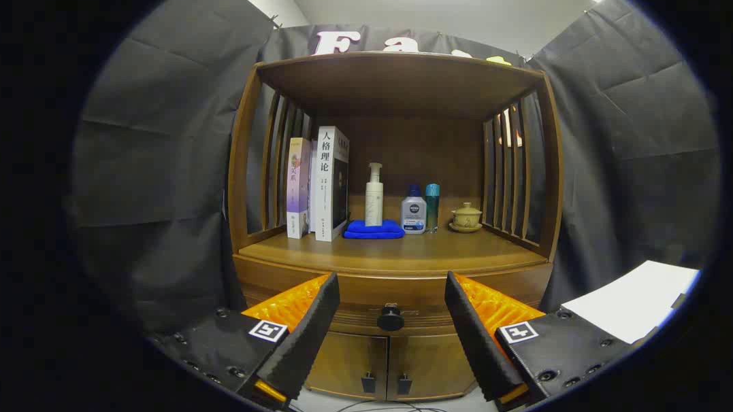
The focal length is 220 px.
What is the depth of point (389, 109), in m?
0.584
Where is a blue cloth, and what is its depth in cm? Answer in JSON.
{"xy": [388, 231], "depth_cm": 49.3}
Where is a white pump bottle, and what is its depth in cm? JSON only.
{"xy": [373, 187], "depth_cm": 55.2}
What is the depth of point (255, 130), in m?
0.795
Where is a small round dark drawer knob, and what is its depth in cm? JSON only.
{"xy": [391, 321], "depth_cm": 24.6}
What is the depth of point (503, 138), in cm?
50.6
